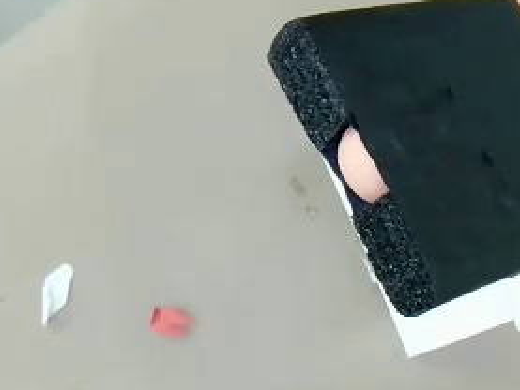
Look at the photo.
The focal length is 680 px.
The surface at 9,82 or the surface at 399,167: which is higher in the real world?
The surface at 399,167 is higher.
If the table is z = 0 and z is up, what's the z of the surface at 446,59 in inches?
Its height is 4.8in.
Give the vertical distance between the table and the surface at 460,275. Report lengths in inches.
Its height is 5.6in.
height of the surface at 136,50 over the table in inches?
Its height is 0.0in.
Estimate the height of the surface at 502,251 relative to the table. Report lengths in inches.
It's 5.2in up.
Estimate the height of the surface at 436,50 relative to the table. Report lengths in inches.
Its height is 4.8in.
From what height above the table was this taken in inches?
It's 11.9in up.
